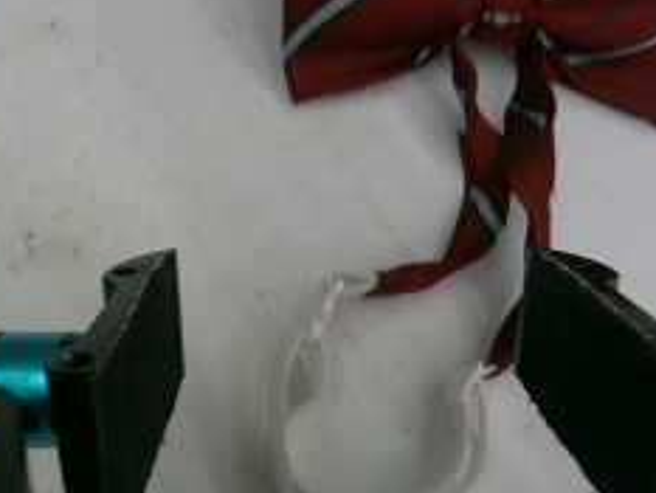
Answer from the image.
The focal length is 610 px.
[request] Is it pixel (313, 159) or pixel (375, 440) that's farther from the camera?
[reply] pixel (313, 159)
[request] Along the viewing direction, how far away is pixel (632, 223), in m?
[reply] 0.185
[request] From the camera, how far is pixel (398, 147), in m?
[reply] 0.187
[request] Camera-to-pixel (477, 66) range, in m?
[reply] 0.202
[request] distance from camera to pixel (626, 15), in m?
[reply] 0.188
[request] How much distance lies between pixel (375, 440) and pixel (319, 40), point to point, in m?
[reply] 0.114
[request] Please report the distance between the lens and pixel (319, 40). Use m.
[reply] 0.182
